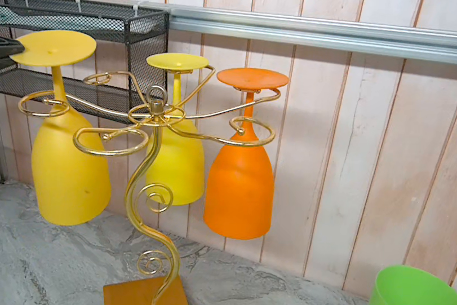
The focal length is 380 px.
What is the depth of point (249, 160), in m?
0.41
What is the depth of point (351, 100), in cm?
54.2
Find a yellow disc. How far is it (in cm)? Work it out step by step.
Pixel: (52, 47)
Endpoints: (25, 48), (95, 48)
Span in the image = 95 − 25 = 70 px
Real span ≈ 5.9 cm
Depth = focal length × real span ÷ span in the image = 380 × 5.9 ÷ 70 = 32.0 cm
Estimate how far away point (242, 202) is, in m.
0.41
